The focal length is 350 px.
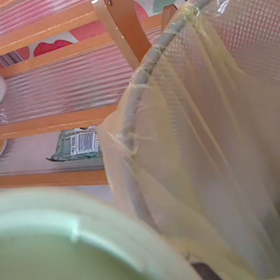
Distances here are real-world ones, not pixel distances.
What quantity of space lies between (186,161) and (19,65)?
380mm

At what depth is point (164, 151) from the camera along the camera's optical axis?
0.246 metres

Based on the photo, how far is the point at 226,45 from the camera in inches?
11.15

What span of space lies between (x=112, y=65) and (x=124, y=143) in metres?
0.255

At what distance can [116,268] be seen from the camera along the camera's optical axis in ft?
0.251

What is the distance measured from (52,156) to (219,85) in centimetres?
39.0

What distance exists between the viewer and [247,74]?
0.302m

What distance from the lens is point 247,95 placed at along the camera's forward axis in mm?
310

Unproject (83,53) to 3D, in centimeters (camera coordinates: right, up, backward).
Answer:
(-8.1, 11.8, -49.5)

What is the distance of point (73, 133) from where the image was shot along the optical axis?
587 mm

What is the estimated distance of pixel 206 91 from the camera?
0.285 meters

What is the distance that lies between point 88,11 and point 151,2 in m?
0.331

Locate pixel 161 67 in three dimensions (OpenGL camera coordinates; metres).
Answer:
(0.013, 0.049, -0.258)

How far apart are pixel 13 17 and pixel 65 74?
0.155 metres

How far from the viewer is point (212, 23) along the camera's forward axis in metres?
0.273

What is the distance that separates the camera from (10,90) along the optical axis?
53.9cm

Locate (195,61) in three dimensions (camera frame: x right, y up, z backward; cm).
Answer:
(3.8, 5.5, -27.5)
